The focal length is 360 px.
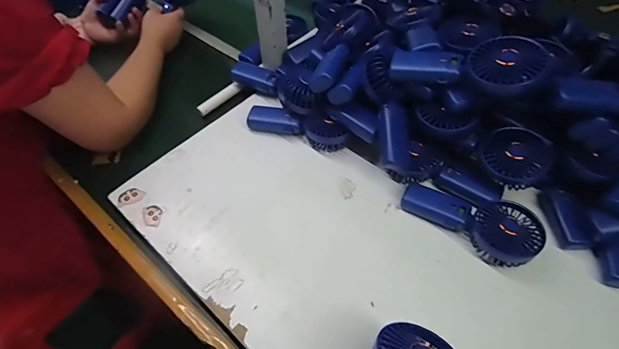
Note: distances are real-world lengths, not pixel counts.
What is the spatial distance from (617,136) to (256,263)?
49.5cm

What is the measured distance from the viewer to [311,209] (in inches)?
21.44

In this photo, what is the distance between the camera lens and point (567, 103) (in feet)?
1.434

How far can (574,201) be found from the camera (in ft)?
1.675

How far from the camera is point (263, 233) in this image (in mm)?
516

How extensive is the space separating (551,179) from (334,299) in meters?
0.360

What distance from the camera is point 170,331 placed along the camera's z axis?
1246 mm

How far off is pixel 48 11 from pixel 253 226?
1.270 feet

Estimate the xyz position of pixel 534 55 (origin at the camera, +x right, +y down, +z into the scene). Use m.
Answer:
(0.265, -0.140, 0.429)

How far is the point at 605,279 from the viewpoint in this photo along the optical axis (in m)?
0.475

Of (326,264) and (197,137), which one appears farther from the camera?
(197,137)

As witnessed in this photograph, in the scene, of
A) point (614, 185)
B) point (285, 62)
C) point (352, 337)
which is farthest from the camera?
point (285, 62)

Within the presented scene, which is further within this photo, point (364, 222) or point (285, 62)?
point (285, 62)

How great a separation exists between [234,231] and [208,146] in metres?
0.175

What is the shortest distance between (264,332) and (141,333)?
864 millimetres

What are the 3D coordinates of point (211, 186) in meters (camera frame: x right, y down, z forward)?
(-0.151, 0.018, 0.563)

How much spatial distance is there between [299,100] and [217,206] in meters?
0.208

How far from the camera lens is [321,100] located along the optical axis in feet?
1.922

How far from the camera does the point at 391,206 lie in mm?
546

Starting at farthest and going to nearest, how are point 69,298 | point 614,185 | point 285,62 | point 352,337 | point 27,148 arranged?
point 69,298
point 285,62
point 27,148
point 614,185
point 352,337

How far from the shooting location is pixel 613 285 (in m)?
0.471

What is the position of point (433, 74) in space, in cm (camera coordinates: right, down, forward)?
(16.0, -12.9, 47.0)

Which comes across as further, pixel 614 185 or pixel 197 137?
pixel 197 137
